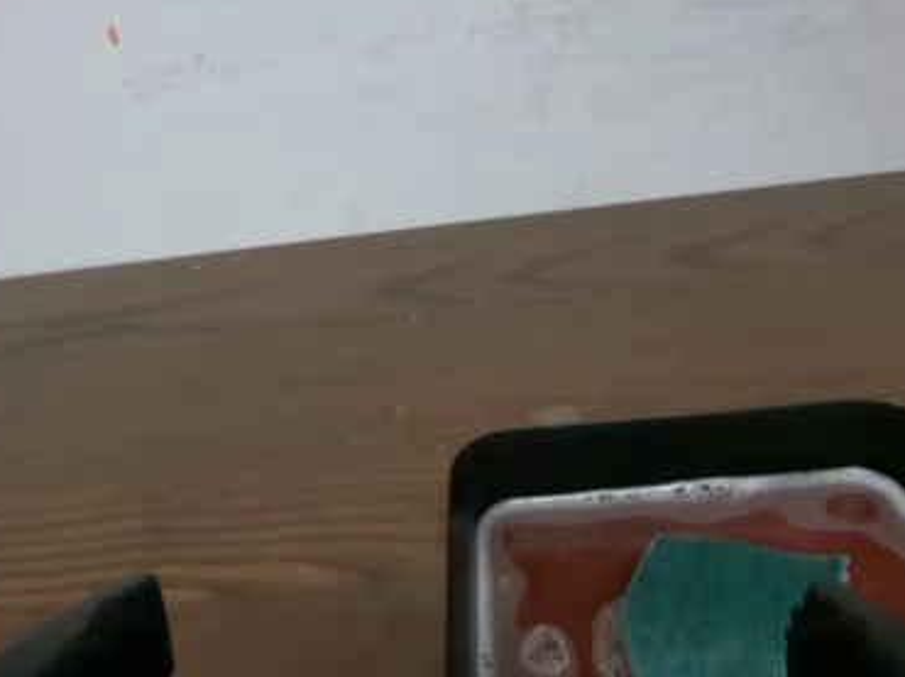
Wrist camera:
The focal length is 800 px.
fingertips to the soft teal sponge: 18.3 centimeters
